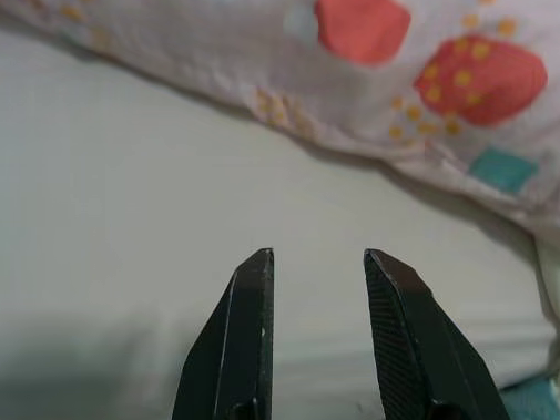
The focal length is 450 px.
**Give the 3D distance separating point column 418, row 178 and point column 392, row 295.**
26.1 cm

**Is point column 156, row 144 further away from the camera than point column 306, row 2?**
Yes

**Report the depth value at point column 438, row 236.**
34.4 cm

